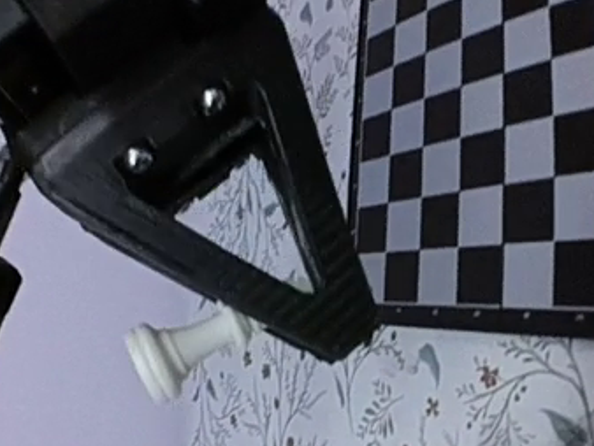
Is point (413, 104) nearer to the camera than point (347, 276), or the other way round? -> point (347, 276)
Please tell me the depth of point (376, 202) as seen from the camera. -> around 15.3 in
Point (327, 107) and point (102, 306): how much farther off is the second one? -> around 6.7 in
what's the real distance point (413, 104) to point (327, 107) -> around 5.1 in
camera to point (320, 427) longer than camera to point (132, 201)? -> yes
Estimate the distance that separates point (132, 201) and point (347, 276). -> around 2.0 in
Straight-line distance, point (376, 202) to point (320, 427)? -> around 7.2 in
